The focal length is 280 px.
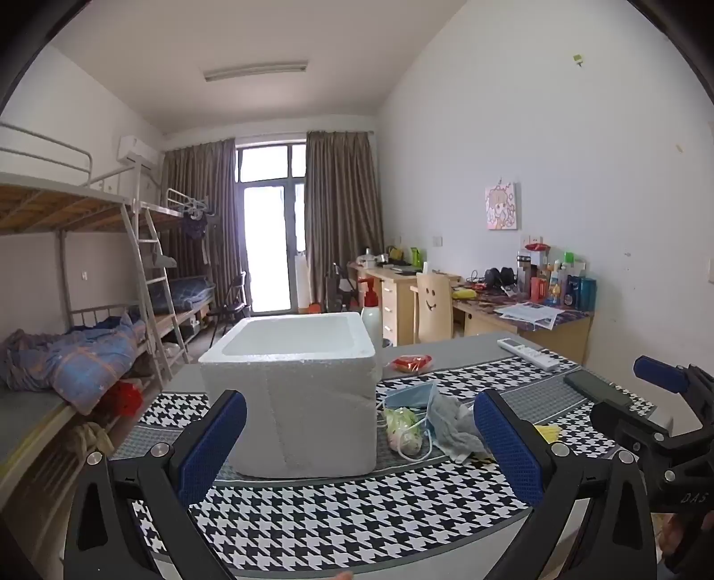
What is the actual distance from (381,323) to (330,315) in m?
0.138

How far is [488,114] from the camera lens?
4.504ft

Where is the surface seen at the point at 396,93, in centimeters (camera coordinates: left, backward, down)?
(-47.1, -267.7, -276.9)

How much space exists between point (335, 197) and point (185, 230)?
2117mm

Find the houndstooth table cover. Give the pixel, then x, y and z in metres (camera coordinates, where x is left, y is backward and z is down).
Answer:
[357,513], at (0.002, -0.229, 0.211)

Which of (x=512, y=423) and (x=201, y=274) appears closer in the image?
(x=512, y=423)

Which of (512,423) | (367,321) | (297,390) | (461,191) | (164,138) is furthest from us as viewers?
(164,138)

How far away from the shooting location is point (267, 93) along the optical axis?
8.486 feet

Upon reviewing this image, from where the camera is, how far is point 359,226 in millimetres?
3865

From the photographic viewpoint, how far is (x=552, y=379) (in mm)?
454

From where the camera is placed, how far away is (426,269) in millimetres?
2112

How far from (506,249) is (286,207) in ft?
10.475

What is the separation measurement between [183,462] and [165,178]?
4569 mm

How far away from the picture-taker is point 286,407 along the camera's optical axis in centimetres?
25.1

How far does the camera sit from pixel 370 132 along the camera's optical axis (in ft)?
11.856

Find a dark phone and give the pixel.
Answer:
(596,388)

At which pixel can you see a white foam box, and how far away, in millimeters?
[295,384], 246 millimeters

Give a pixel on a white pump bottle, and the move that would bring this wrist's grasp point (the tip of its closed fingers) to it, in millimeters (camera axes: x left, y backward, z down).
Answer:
(371, 308), offset (-23, -368, -39)

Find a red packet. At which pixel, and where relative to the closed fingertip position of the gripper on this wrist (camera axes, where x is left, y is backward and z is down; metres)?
(411, 362), offset (-0.106, -0.419, 0.072)

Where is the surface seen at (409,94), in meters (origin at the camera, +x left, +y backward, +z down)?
(-0.566, -2.369, -2.454)

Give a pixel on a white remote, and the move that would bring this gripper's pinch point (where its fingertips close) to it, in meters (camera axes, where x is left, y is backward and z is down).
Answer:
(529,354), offset (-0.394, -0.415, 0.066)

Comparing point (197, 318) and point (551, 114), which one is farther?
point (197, 318)

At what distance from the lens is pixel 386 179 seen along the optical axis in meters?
3.518
